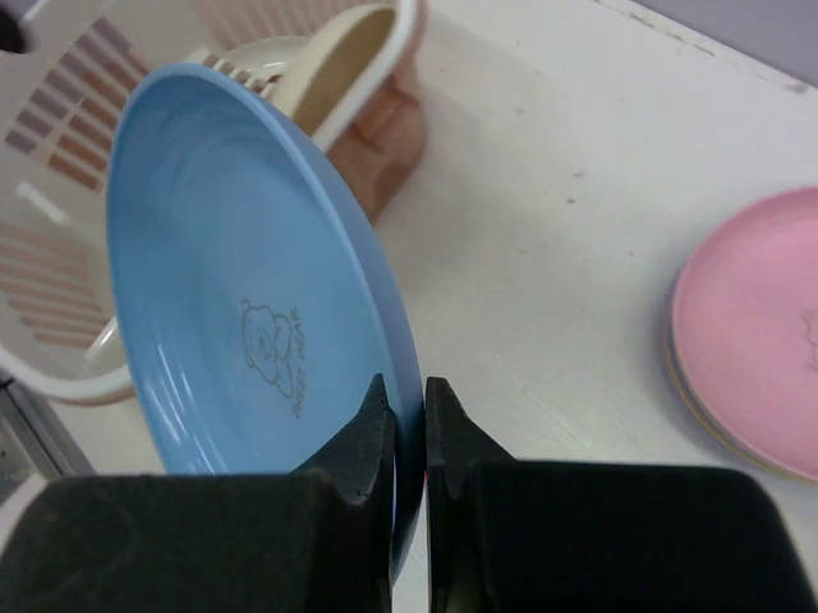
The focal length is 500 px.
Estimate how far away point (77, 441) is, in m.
0.491
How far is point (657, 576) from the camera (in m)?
0.030
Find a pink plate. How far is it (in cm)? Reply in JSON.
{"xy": [745, 299], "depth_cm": 35.1}
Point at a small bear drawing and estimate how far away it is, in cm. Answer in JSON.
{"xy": [265, 328], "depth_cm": 19.4}
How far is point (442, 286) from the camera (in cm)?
45.3
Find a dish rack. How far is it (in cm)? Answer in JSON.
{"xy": [64, 95], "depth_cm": 49.7}
